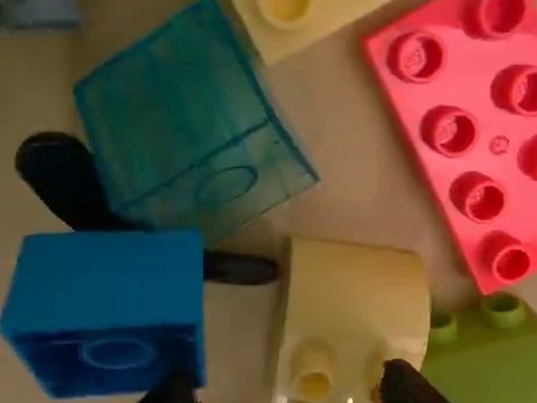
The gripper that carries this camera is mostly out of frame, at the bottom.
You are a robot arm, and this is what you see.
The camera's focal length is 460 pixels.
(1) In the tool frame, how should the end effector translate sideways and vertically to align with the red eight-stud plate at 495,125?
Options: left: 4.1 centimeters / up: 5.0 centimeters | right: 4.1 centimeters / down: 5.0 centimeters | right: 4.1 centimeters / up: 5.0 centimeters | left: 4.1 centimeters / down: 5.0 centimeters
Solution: right: 4.1 centimeters / up: 5.0 centimeters
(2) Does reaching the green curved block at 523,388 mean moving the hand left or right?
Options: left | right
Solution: right
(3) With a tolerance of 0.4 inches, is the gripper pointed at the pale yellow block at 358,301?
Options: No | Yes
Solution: No
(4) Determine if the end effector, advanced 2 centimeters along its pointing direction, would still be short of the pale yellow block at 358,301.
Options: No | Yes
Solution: No
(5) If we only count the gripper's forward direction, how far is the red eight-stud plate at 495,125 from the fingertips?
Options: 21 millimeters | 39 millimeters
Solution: 21 millimeters
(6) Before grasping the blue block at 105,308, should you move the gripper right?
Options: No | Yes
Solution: No
